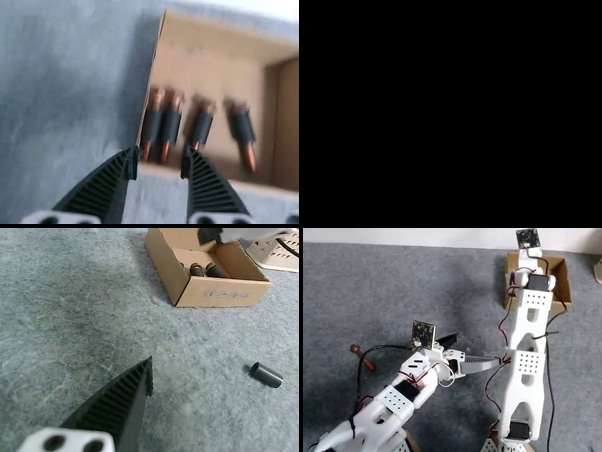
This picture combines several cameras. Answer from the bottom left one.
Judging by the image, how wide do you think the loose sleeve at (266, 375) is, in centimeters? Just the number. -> 1.9
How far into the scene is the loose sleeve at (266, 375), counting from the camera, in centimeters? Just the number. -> 27.9
